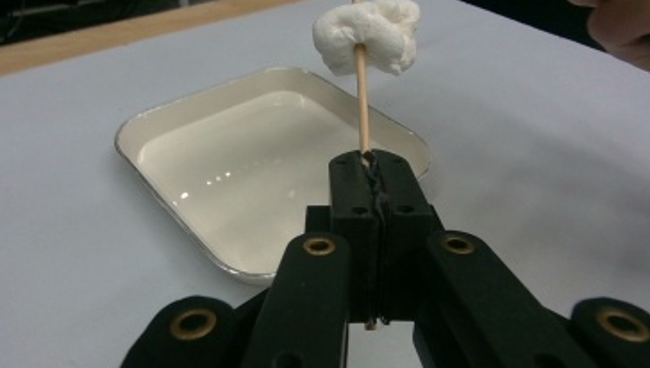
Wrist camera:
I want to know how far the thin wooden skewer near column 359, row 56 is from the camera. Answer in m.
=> Approx. 0.157 metres
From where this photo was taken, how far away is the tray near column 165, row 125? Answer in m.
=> Approx. 0.255 metres
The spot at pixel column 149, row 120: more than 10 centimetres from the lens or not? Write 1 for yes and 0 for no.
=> 1
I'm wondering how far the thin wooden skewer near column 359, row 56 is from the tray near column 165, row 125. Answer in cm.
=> Approx. 15.5 centimetres
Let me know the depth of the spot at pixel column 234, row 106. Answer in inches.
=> Approx. 11.2 inches
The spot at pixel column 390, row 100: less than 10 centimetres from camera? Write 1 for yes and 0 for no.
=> 0
